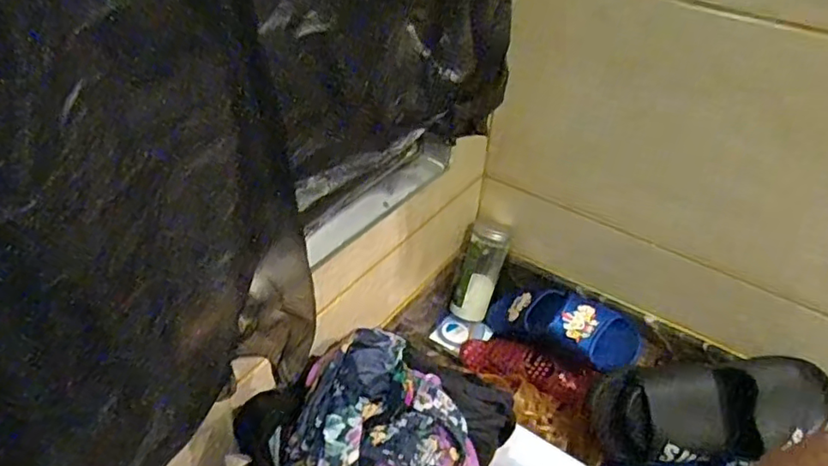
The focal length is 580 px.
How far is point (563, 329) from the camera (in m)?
0.79
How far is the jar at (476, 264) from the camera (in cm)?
91.0
